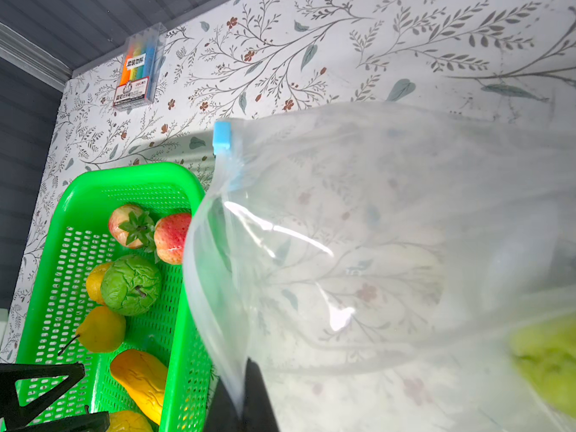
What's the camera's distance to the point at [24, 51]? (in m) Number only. 0.565
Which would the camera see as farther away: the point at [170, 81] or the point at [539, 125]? point at [170, 81]
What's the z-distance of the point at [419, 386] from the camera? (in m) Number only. 0.243
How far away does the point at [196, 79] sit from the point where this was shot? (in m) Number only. 0.427
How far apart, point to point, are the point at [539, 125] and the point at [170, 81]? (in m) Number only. 0.456
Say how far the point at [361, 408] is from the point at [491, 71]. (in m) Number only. 0.287
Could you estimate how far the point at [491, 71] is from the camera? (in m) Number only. 0.274
